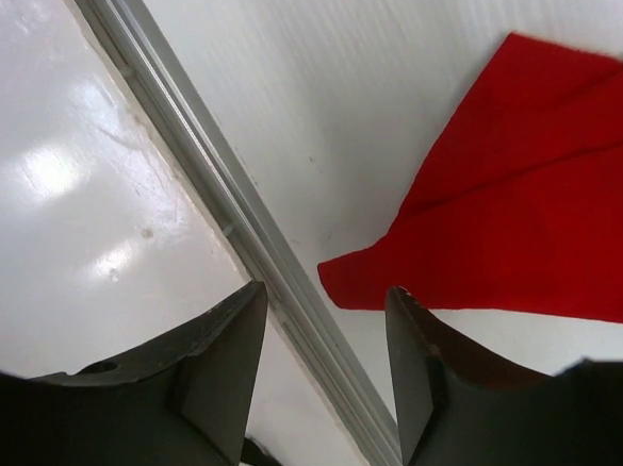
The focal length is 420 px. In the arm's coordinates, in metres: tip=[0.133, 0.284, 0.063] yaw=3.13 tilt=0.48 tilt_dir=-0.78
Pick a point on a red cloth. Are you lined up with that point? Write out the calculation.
Red cloth: at (543, 203)
Spot straight below the gripper: (368, 226)
Error right in the picture ≈ 0.069 m
Error up in the picture ≈ 0.027 m
Picture right, in the arm's axes = (cos(yaw), sin(yaw)) = (cos(3.13), sin(3.13)) = (-1.000, 0.012)
Picture up, in the arm's axes = (-sin(yaw), cos(yaw)) = (-0.012, -1.000)
Move = error right × picture right + error up × picture up = 0.069 × (-1.000, 0.012) + 0.027 × (-0.012, -1.000) = (-0.069, -0.026) m
Target = tip + move = (0.133, 0.284) + (-0.069, -0.026) = (0.064, 0.258) m
Distance to move = √((-0.069)² + (-0.026)²) = 0.074 m
Lined up (within 0.02 m)? 0.074 ≥ 0.02, so no
